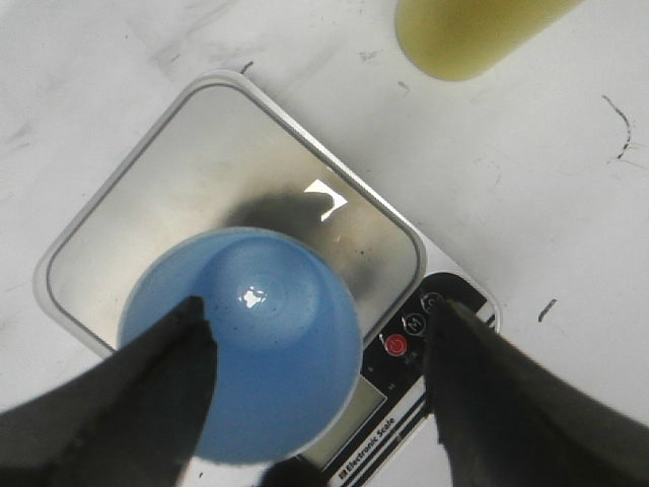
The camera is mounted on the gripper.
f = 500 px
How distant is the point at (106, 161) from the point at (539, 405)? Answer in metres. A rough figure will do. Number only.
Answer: 0.25
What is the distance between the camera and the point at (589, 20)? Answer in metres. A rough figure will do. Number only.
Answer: 0.27
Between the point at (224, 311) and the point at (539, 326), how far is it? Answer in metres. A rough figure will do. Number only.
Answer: 0.18
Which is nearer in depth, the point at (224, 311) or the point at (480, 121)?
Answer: point at (224, 311)
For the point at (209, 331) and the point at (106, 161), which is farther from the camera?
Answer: point at (106, 161)
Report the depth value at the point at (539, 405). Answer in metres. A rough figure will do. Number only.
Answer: 0.07
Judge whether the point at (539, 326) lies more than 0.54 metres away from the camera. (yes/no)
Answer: No
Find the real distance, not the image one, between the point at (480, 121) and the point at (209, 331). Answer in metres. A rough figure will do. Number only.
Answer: 0.21
